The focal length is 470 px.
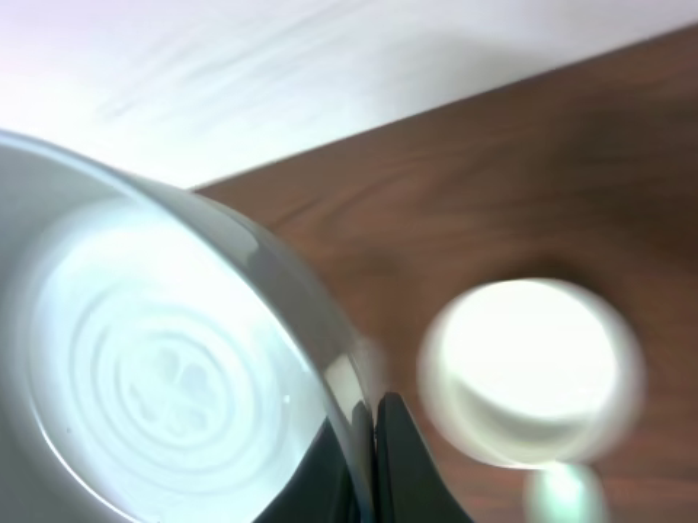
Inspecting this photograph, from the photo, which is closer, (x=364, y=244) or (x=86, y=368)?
(x=86, y=368)

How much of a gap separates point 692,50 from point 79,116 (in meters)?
0.544

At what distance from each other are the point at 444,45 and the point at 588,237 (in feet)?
0.604

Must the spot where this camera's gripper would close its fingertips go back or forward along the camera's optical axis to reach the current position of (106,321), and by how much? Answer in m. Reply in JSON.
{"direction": "forward", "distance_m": 0.024}

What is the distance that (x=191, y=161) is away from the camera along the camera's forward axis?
1.759 ft

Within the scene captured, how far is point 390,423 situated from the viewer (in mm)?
80

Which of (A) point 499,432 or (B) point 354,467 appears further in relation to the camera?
(A) point 499,432

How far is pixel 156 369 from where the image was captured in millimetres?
119

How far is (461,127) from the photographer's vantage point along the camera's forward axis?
1.420 ft

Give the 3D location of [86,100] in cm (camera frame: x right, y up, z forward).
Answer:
(-24.7, 15.1, 44.9)

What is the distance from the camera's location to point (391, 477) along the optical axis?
65 mm

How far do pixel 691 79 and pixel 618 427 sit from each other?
0.264 m

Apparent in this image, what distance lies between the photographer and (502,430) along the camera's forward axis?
316 mm

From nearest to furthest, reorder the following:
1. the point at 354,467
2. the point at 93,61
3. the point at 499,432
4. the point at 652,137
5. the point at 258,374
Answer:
the point at 354,467 → the point at 258,374 → the point at 499,432 → the point at 652,137 → the point at 93,61

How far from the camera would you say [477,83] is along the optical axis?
39.8 cm

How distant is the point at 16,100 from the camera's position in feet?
1.481

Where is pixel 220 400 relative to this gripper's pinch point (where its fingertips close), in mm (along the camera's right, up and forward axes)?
(-35, 0, 23)

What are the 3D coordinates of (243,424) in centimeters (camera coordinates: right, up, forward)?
(-2.6, -4.1, 11.9)

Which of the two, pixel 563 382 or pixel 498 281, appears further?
pixel 498 281

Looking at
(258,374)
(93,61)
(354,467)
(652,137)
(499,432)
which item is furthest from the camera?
(93,61)

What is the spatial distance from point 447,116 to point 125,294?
38.8 cm

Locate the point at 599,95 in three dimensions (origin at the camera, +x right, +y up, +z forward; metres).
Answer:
(0.206, 0.137, 0.377)

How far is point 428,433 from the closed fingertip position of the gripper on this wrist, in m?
0.285

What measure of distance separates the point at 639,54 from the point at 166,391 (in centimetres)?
42.7

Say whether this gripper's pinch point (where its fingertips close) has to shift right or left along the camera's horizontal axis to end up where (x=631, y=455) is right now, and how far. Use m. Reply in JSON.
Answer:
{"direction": "right", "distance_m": 0.176}

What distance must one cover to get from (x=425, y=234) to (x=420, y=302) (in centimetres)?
6.2

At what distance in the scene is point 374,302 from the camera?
0.419m
